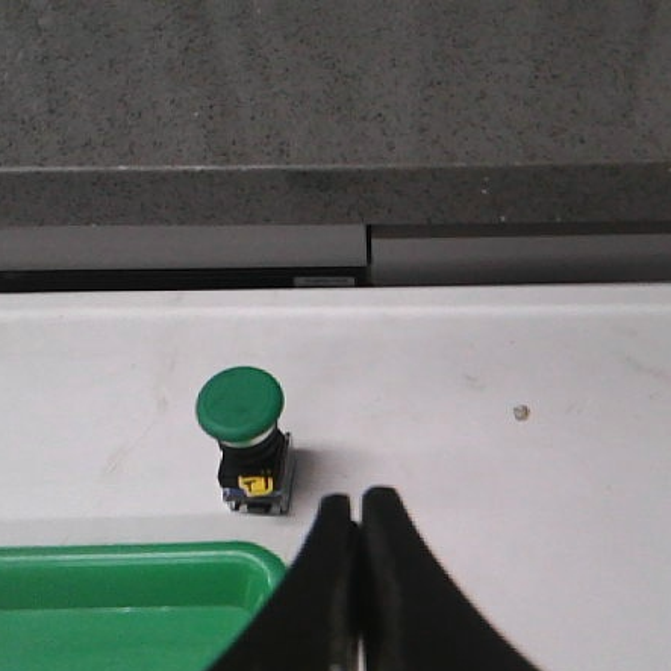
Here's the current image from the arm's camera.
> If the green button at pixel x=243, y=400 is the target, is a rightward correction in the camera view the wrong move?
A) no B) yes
B
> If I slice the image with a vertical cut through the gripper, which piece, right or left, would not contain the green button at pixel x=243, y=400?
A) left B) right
B
